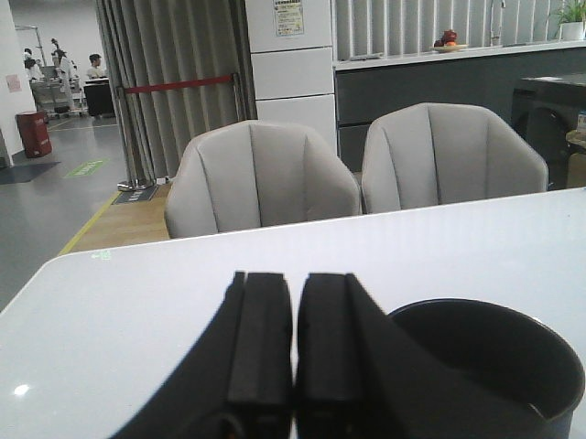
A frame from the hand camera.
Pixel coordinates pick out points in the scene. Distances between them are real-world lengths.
The spot at 542,165 and the spot at 572,386 sit about 0.917 metres from each other.
The camera is separated from the spot at 542,165 by 1.141 metres.
From where the picture was taken, the spot at 572,386 is about 0.354 metres away.
Seen from the camera, of the spot at 559,415 and the spot at 486,236 the further one is the spot at 486,236.
The depth of the spot at 479,262 is 0.721 metres.
A straight line from the spot at 486,236 to the spot at 396,285 would be 0.240 metres long.
The range from the camera to the spot at 396,285 is 0.675 metres.
As the crow flies, the spot at 479,262 to the spot at 559,415 is 0.423 metres.
